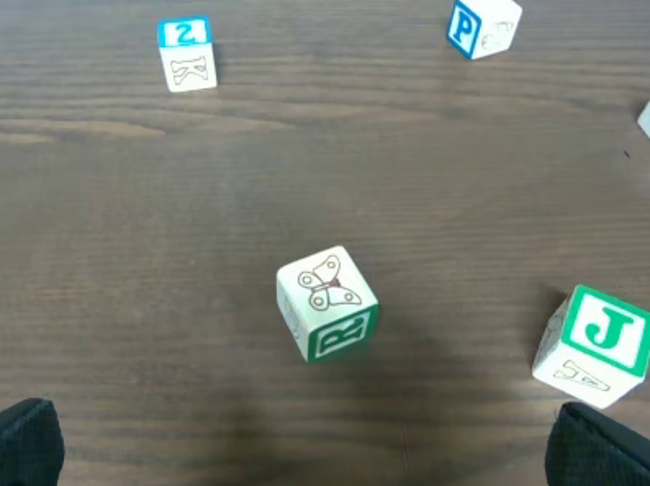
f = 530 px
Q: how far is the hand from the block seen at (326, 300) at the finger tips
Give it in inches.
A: 4 in
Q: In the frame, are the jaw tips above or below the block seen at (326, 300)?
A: below
